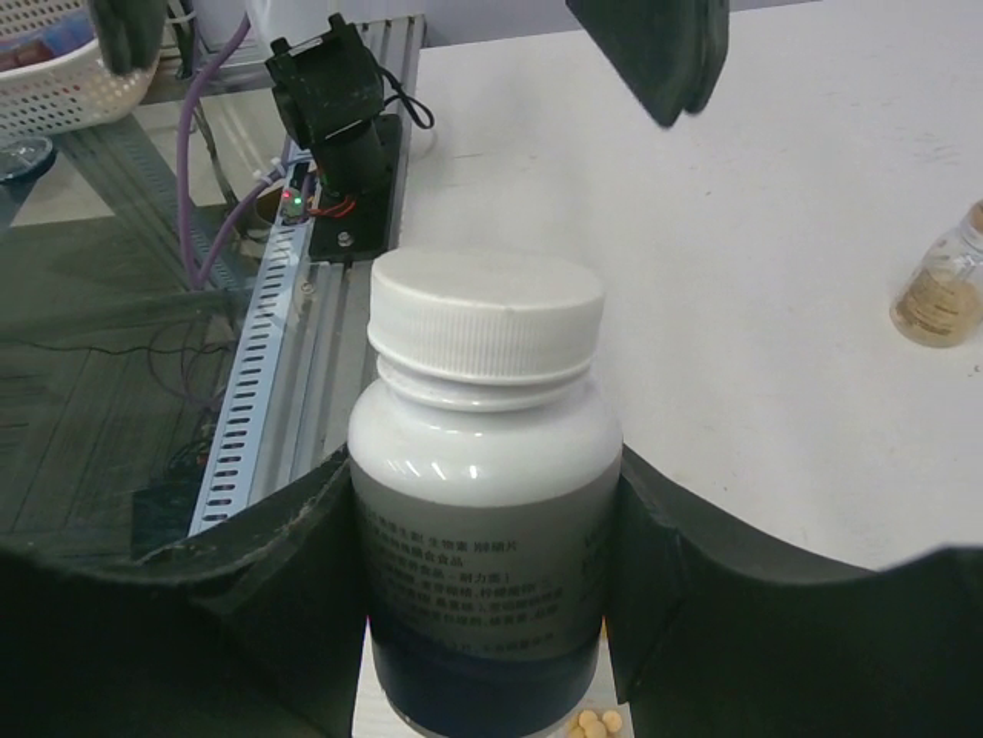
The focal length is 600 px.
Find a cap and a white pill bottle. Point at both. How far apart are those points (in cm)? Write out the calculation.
Cap: at (463, 315), depth ~ 8.6 cm
White pill bottle: at (486, 431), depth ~ 9.2 cm
Difference in the image plane ~ 1.7 cm
Depth difference = 9.2 - 8.6 = 0.6 cm
Straight-line distance = sqrt(difference in the image plane**2 + depth difference**2) = sqrt(1.7**2 + 0.6**2) = 1.8 cm
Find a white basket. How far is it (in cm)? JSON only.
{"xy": [66, 93], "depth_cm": 63.9}
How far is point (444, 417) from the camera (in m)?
0.093
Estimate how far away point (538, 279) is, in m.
0.098
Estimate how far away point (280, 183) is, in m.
0.603
